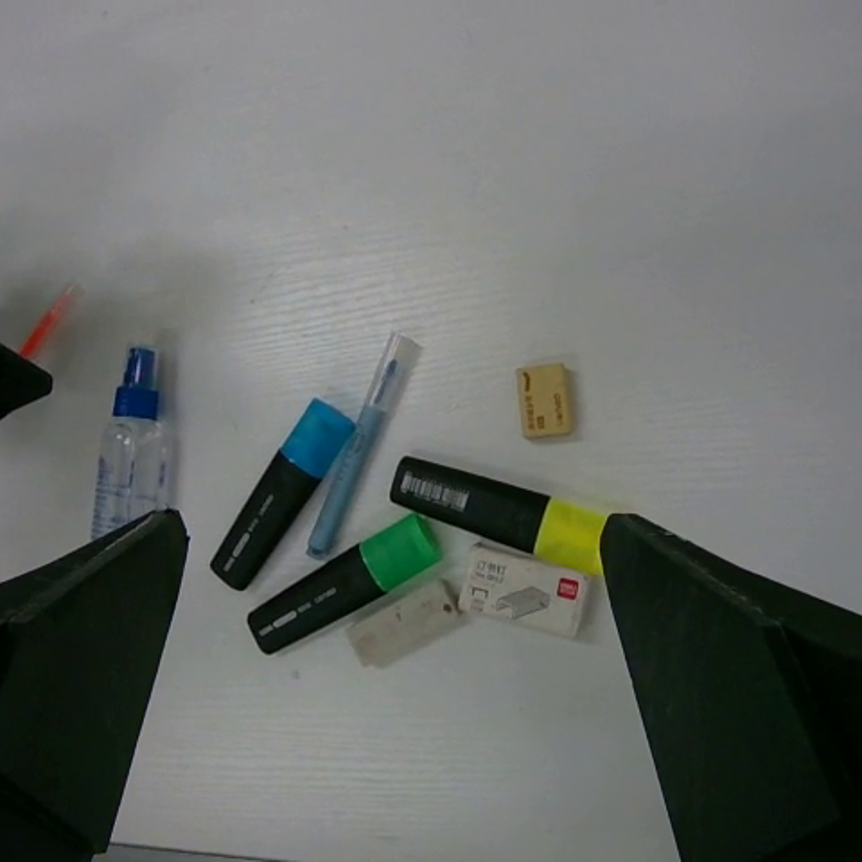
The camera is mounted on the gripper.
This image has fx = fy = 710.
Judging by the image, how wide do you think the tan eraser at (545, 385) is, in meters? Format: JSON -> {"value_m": 0.022}
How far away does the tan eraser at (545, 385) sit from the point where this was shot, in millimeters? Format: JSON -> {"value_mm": 321}
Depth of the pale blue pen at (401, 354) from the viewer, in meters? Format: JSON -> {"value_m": 0.352}
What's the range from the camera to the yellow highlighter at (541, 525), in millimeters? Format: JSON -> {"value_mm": 312}
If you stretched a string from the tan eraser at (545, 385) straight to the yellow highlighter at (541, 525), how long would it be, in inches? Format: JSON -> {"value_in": 2.5}
